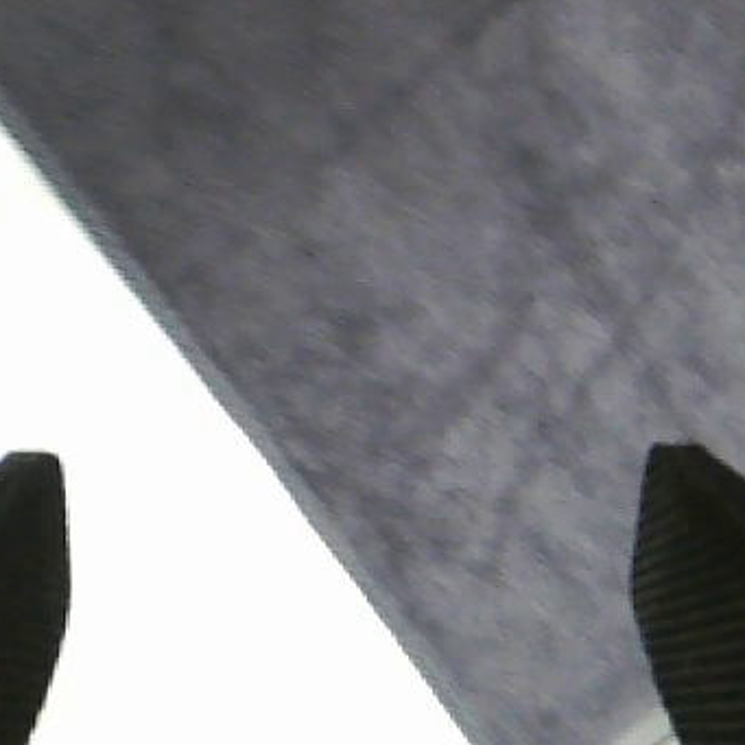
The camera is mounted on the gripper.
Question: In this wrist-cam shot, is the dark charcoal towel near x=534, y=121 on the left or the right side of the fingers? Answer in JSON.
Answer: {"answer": "right"}

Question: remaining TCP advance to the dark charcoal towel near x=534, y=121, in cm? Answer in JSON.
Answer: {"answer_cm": 16.0}

